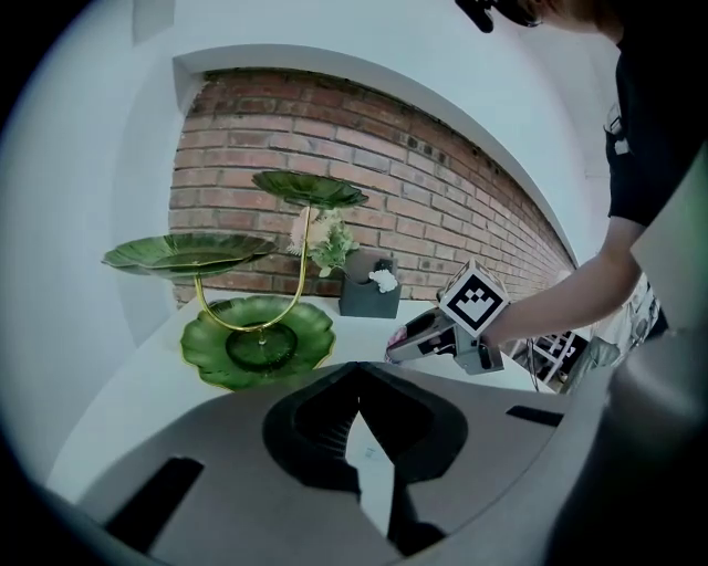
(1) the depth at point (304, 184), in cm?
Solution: 16.5
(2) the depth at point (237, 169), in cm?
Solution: 34.4
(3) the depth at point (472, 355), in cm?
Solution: 19.0
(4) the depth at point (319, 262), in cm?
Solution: 39.2
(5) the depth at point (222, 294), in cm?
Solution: 40.6
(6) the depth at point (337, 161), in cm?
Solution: 41.5
